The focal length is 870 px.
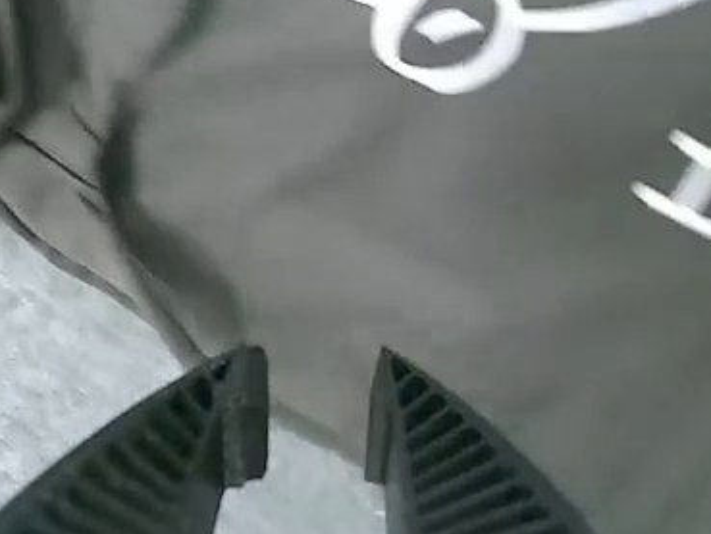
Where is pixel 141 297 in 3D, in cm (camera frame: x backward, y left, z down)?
(-19.6, 4.9, 0.7)

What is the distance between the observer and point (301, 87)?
0.605 ft

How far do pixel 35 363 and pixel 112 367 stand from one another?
0.062ft

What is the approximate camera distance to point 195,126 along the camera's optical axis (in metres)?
0.187

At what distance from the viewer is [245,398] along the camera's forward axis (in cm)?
12.1

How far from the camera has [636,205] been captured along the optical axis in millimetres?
199

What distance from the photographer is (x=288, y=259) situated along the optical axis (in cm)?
20.3

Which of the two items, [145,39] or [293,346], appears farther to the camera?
[293,346]

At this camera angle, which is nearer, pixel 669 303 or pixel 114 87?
pixel 114 87

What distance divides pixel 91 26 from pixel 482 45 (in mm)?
81

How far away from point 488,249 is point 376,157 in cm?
3.5

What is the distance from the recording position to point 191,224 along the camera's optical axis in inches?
7.81

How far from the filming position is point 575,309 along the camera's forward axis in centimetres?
21.0

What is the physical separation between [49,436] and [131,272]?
0.059 metres

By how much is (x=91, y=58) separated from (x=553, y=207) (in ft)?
0.350

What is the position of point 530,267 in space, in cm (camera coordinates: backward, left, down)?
(-20.5, -4.1, 0.0)

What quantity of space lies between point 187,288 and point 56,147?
0.144ft

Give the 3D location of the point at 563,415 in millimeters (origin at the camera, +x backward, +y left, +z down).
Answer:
(-224, -53, 37)

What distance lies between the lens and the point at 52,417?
220 millimetres

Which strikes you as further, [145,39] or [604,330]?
[604,330]

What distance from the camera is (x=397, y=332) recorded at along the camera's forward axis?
0.696 feet
